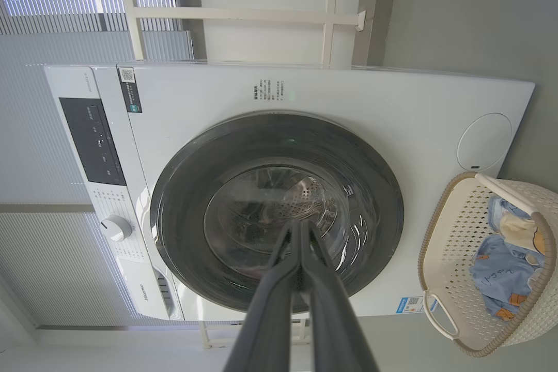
1. Assuming the camera doesn't move, which way should the knob be pushed sideways so it sits in the horizontal centre of the image?
Right.
2. Looking at the gripper camera image, is the knob wider than 0.1 metres? Answer yes or no.
No.
